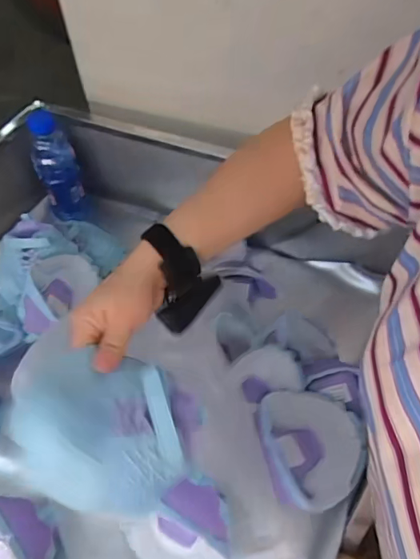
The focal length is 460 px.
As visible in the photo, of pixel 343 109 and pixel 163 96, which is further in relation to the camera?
pixel 163 96

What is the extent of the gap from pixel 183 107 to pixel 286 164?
392 mm

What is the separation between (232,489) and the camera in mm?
493

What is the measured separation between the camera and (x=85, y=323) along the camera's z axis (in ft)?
1.26

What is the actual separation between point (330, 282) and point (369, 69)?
1.388 feet

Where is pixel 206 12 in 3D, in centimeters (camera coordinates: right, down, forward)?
(-0.5, -33.8, 60.0)

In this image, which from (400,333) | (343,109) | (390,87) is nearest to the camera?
(400,333)

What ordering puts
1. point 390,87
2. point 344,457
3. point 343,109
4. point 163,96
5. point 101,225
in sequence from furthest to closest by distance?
1. point 101,225
2. point 163,96
3. point 344,457
4. point 343,109
5. point 390,87

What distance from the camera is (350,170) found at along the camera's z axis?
0.37 meters

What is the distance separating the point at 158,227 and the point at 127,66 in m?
0.37

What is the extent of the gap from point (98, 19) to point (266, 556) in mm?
658

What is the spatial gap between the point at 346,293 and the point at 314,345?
0.12 m

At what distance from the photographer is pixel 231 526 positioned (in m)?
0.47

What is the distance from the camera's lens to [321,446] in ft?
1.78

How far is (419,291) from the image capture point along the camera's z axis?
28.0 cm

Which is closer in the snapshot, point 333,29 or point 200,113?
point 333,29

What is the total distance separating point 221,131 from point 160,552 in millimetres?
584

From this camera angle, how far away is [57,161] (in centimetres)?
80.4

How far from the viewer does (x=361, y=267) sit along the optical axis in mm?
743

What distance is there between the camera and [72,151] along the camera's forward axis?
81.4 centimetres

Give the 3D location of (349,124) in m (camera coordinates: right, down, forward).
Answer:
(0.110, -0.122, 0.374)

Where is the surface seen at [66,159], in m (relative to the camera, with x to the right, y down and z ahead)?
(-0.250, -0.209, 0.813)
